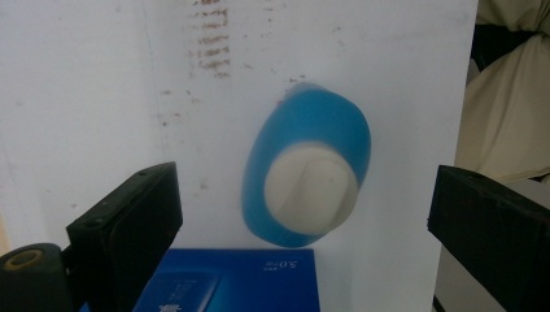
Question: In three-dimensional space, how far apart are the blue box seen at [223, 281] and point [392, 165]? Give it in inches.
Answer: about 8.1 in

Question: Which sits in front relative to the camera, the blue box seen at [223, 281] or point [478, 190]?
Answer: point [478, 190]

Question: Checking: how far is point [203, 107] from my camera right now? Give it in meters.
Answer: about 0.286 m

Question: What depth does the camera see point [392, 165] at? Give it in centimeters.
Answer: about 29.9 cm

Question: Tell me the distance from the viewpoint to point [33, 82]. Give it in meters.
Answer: about 0.282 m

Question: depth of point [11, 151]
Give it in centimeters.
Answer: about 29.5 cm

